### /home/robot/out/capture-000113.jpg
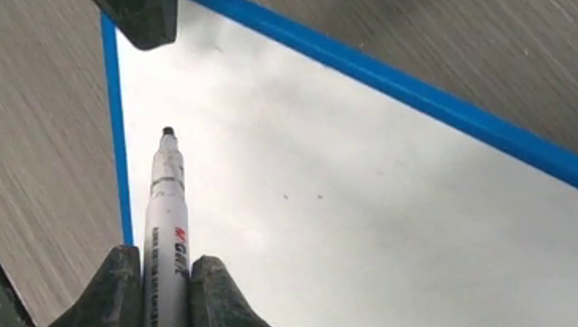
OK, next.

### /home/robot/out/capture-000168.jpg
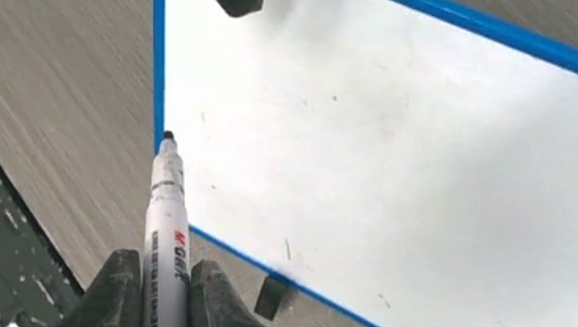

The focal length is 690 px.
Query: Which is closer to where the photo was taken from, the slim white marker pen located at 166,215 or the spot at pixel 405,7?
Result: The slim white marker pen located at 166,215.
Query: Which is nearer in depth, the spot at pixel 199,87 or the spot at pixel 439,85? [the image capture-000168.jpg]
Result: The spot at pixel 439,85.
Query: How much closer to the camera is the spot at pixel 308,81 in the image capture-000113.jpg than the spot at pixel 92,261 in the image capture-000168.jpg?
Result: 25.7 cm.
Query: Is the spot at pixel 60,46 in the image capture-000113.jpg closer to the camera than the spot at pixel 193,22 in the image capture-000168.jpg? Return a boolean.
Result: False
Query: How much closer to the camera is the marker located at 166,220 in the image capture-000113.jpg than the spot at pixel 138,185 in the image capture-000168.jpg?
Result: 29.8 cm.
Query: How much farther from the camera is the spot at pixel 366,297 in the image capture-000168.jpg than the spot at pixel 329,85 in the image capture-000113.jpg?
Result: 19.3 cm.
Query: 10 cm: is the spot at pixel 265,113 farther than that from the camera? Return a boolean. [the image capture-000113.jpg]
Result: True
